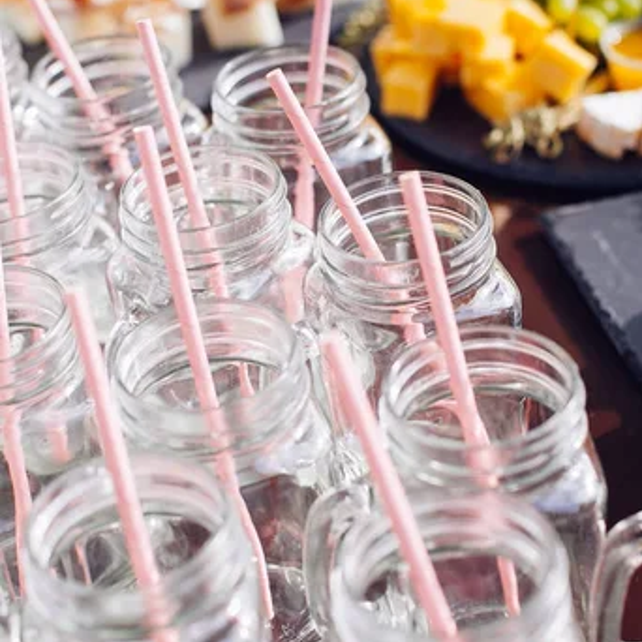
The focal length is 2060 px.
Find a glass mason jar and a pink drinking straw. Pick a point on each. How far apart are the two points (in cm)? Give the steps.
Glass mason jar: pixel (250, 430), depth ≈ 71.6 cm
Pink drinking straw: pixel (194, 340), depth ≈ 71.8 cm
Offset in the image plane ≈ 3.7 cm
Depth offset = 71.8 - 71.6 = 0.2 cm
Total distance = √(offset in the image plane² + depth offset²) = √(3.7² + 0.2²) = 3.7 cm
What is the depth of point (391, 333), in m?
0.774
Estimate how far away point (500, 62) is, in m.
1.054
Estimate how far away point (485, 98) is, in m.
1.065
